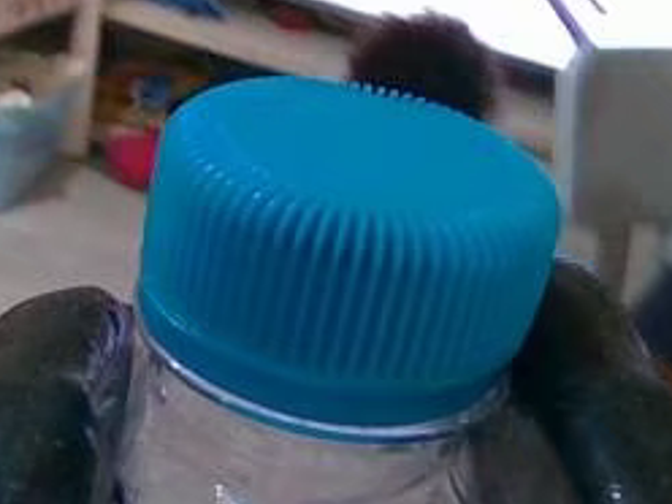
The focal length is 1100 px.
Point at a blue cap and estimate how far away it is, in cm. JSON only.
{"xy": [350, 245], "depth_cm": 6.7}
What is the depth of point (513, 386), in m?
0.077
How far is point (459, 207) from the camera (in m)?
0.070
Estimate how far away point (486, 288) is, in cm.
7.0
